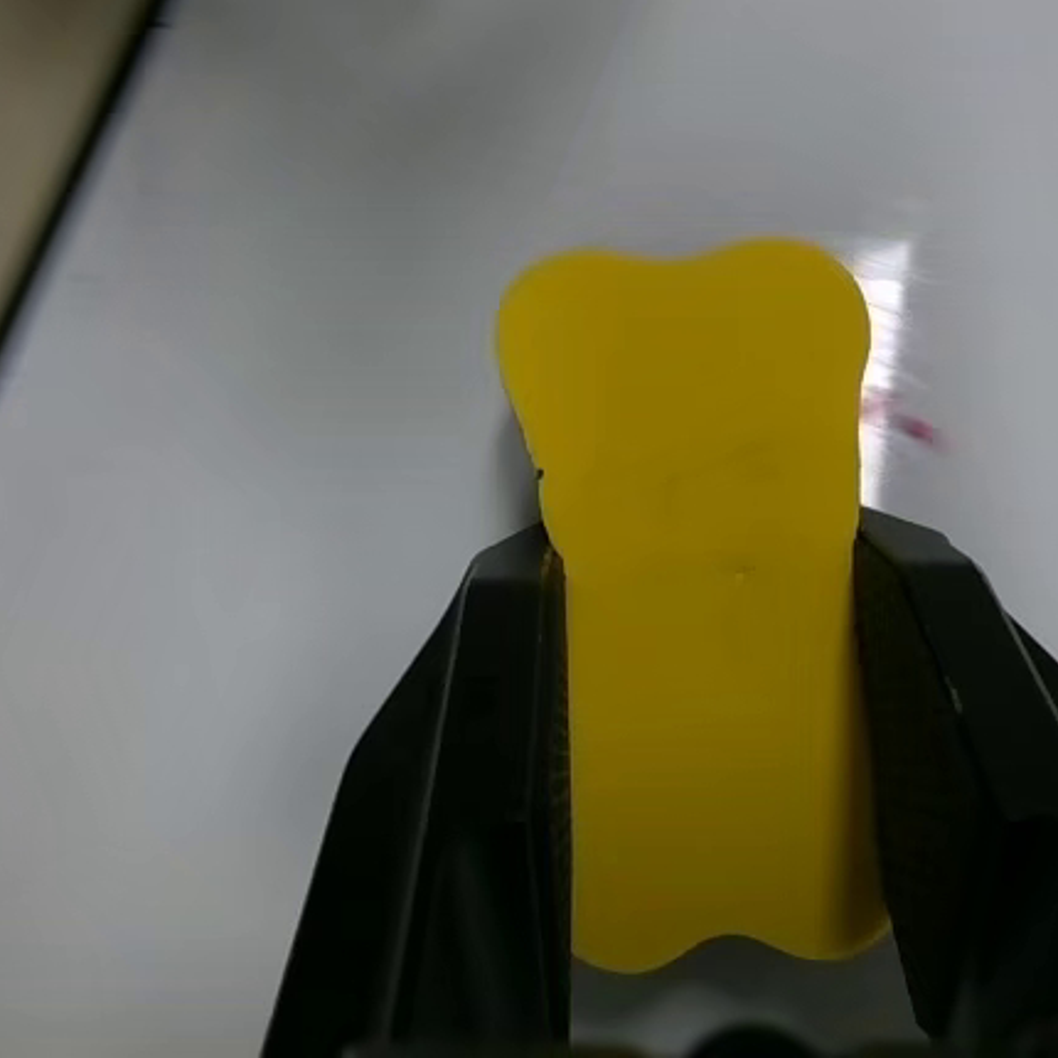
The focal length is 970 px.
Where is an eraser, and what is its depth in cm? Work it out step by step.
Location: (707, 663)
Edges: (678, 258), (716, 936)
Size in pixels = √((716 - 678)² + (936 - 258)²) = 679 px
Actual size ≈ 6.0 cm
Distance from the camera = focal length · actual size / size in pixels = 970 · 6.0 / 679 = 8.6 cm
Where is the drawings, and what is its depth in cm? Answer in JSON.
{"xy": [906, 424], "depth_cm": 11.3}
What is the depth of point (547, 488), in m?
0.089
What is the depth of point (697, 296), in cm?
9.2
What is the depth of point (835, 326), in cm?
9.1
